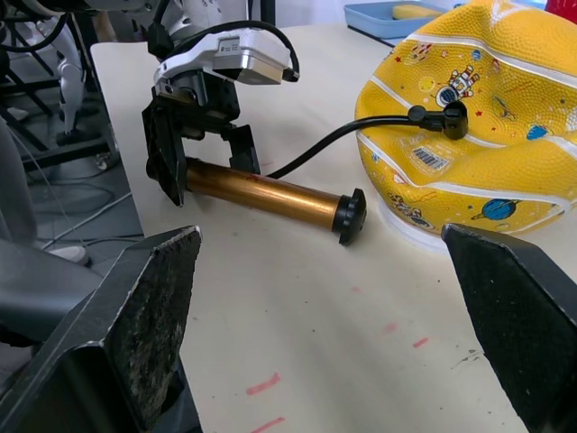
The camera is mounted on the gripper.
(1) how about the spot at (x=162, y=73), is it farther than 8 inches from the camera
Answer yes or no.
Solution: yes
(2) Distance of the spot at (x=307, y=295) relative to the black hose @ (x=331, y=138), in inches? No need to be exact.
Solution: 5 inches
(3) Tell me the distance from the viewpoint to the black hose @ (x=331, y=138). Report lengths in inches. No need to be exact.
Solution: 12 inches
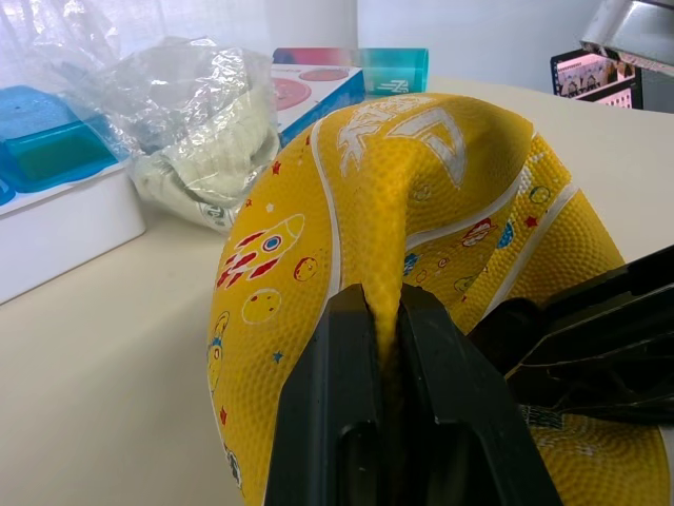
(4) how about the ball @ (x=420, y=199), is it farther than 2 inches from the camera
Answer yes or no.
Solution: yes
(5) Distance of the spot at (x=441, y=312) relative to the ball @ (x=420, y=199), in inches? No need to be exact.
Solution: 2 inches
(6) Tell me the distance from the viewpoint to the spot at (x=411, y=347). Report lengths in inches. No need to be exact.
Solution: 3 inches
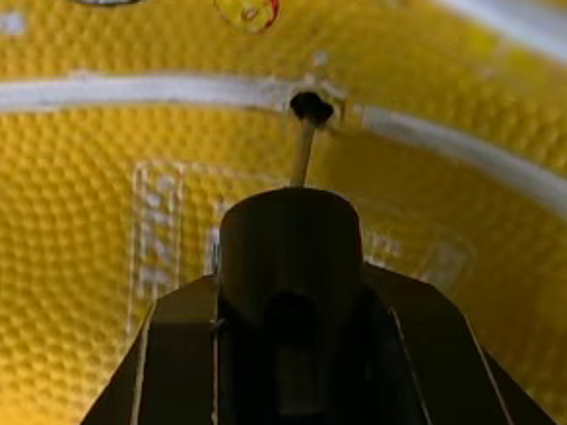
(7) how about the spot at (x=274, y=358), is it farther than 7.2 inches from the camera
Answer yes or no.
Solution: no
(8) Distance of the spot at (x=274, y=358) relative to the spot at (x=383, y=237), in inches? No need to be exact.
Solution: 1 inch
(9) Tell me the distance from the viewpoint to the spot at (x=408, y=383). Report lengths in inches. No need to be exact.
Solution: 3 inches
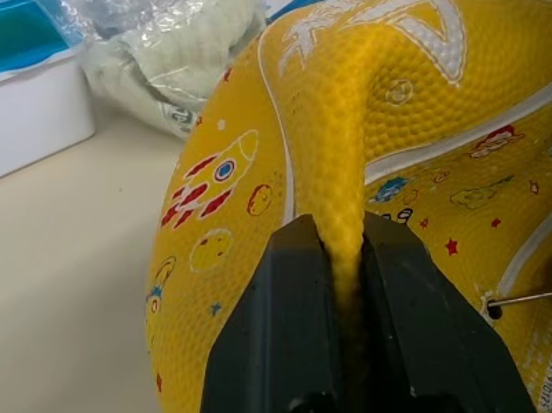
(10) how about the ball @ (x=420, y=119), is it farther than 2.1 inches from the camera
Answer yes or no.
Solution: yes
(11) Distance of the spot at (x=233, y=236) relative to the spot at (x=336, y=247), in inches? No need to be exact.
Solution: 2 inches
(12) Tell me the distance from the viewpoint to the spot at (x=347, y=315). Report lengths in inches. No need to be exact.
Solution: 3 inches
